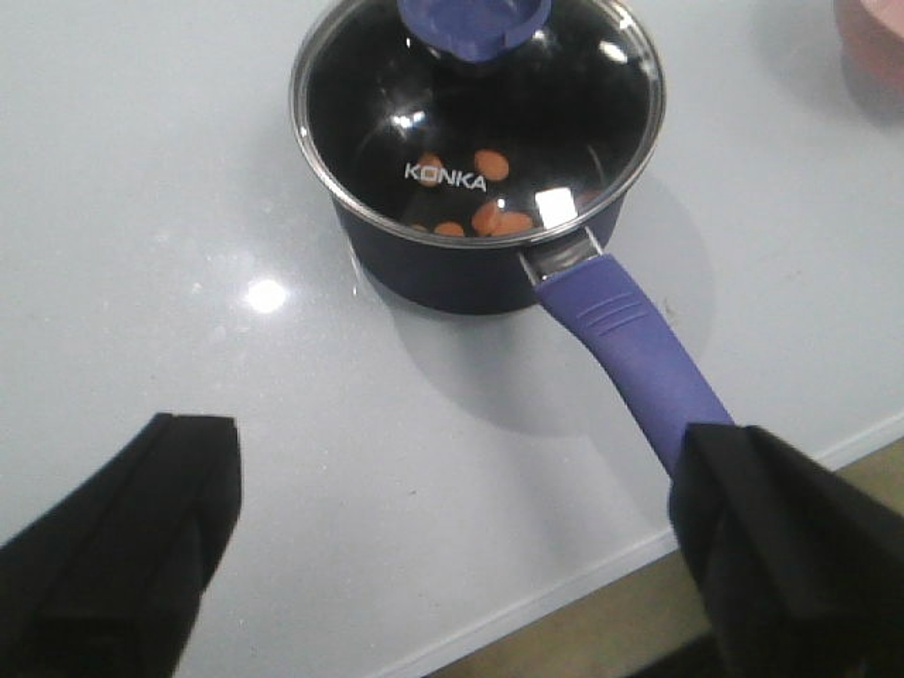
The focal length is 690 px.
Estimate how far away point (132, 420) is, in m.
0.355
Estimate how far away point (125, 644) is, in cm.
6.8
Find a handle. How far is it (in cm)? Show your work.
Pixel: (591, 297)
Opposite edges: (609, 375), (670, 329)
Size in pixels = √((670 - 609)² + (375 - 329)²) = 76 px
Real size ≈ 2.9 cm
Distance from the camera = focal length · real size / size in pixels = 690 · 2.9 / 76 = 26.3 cm
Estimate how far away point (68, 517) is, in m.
0.079
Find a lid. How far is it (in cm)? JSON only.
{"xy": [449, 151], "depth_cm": 36.2}
